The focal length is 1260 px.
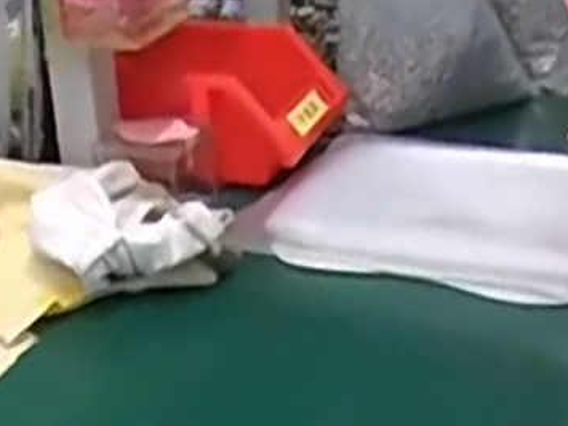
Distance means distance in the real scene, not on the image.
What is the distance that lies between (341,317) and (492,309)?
99 millimetres

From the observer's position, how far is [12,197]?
2.428 ft

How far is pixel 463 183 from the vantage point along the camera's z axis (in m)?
0.776

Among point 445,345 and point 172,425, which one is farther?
point 172,425

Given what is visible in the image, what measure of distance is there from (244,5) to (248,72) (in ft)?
0.653

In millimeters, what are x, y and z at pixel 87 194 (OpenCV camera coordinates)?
(-107, -10, 696)

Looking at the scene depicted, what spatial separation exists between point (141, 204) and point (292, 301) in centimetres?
10.5

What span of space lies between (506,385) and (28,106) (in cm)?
34.7

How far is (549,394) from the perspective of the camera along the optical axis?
0.696 m

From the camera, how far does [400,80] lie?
91.1cm

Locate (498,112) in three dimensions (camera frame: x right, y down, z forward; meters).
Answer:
(0.167, -0.078, 0.976)

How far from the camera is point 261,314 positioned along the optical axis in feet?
2.476

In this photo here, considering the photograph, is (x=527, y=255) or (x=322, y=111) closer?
(x=527, y=255)

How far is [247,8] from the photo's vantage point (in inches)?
43.43

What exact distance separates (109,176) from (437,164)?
205 millimetres

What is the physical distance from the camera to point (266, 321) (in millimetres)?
756

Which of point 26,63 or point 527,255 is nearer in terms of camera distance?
point 527,255

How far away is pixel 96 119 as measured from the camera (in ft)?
2.628

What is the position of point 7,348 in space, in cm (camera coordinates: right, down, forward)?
(-14.3, 7.0, 66.1)

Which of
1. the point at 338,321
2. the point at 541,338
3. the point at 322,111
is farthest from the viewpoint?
the point at 322,111

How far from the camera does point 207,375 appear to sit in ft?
2.557

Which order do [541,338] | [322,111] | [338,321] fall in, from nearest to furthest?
1. [541,338]
2. [338,321]
3. [322,111]

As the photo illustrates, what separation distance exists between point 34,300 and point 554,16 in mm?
535
